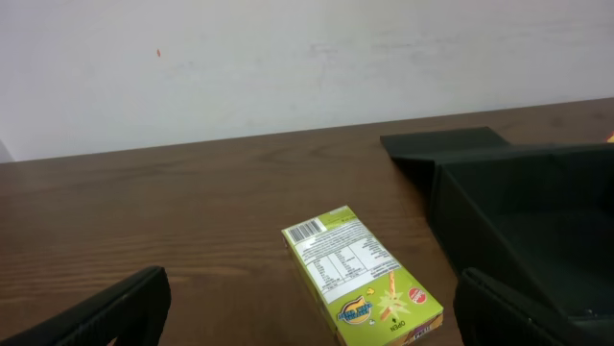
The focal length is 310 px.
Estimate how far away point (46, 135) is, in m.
0.593
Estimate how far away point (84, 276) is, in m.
0.334
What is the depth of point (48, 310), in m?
0.300
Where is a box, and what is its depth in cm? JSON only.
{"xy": [380, 308], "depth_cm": 24.2}
